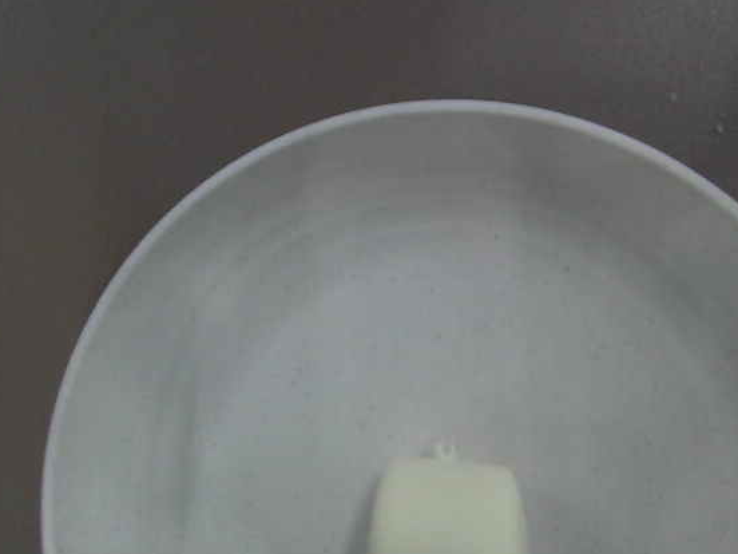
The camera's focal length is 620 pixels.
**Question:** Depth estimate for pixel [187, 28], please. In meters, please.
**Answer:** About 0.191 meters.

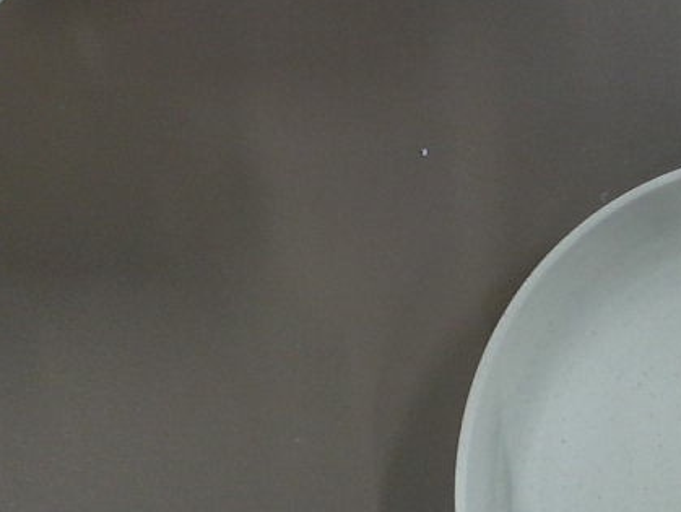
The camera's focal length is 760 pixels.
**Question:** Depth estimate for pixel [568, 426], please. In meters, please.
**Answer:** About 0.220 meters.

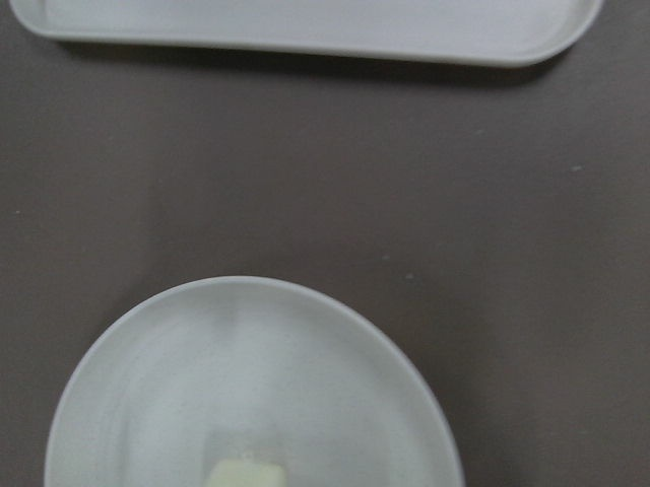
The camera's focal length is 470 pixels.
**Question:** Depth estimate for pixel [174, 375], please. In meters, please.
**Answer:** About 0.263 meters.

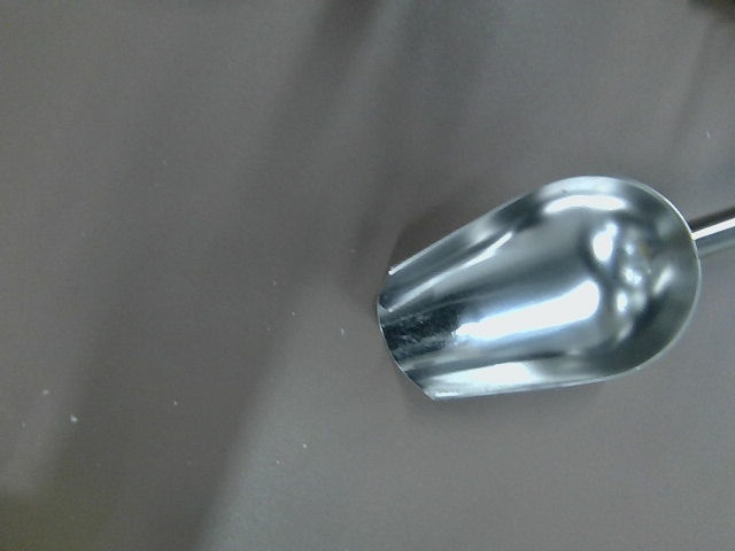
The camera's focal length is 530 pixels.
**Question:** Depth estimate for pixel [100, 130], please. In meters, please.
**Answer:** About 0.266 meters.

